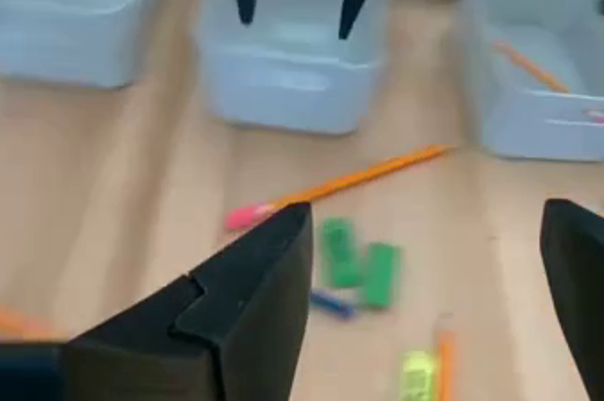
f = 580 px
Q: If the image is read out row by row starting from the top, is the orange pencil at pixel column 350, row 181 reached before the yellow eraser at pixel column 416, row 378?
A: Yes
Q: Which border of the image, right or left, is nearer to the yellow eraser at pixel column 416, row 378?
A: Right
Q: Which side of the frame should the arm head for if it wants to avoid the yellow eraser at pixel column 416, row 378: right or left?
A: Left
